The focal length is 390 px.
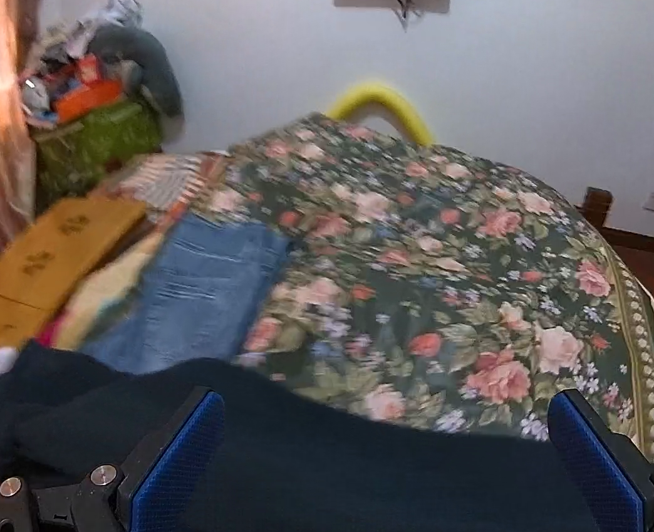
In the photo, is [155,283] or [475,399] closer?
[475,399]

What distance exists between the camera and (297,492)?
0.232 m

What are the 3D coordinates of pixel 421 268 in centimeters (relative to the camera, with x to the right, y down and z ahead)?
(10.9, 0.3, 43.9)

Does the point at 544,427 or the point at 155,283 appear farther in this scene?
the point at 155,283

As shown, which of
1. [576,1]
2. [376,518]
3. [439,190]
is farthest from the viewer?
[576,1]

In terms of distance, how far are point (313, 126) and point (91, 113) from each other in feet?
3.374

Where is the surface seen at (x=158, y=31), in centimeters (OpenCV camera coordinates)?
(-78.1, -102.3, 136.3)

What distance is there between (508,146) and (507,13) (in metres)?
0.540

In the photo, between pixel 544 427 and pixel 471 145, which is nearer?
pixel 544 427

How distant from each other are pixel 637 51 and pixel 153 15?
197.1cm

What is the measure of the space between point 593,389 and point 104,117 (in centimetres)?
164.8

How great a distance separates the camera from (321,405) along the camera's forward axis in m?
0.297

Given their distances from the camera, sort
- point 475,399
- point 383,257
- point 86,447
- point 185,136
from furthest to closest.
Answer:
point 185,136 > point 383,257 > point 475,399 > point 86,447

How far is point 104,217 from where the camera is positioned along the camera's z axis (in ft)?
2.481

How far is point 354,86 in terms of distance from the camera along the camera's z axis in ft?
4.488

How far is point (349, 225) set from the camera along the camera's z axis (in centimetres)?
59.5

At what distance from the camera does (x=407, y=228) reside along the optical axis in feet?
1.842

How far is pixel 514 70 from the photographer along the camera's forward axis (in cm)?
116.5

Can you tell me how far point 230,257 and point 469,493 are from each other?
44.4cm

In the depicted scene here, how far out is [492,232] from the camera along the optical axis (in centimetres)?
50.5

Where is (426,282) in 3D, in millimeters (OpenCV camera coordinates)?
(105, 17, 401)

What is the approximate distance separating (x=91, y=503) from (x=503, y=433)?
0.301 metres

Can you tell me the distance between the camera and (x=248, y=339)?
379 mm
